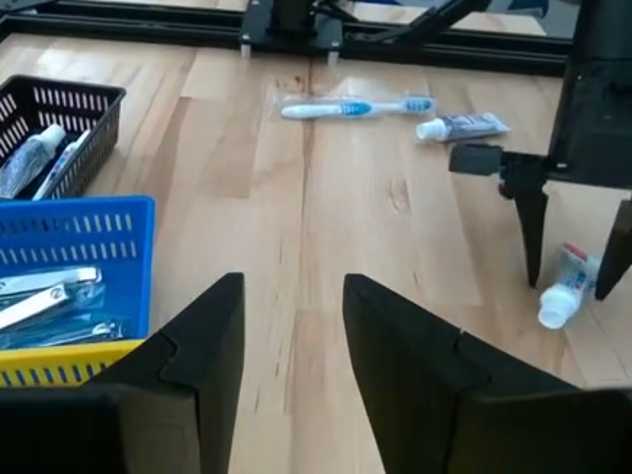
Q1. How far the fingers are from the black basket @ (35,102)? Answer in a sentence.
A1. The straight-line distance between the gripper tips and the black basket @ (35,102) is 41.1 cm.

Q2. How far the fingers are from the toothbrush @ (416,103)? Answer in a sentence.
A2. The straight-line distance between the gripper tips and the toothbrush @ (416,103) is 43.8 cm.

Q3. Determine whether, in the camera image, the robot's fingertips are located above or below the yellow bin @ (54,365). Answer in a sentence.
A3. In the camera image, the robot's fingertips are above the yellow bin @ (54,365).

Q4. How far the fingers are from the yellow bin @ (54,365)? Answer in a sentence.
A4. The straight-line distance between the gripper tips and the yellow bin @ (54,365) is 18.1 cm.

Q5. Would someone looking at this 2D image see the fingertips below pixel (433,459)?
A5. No.

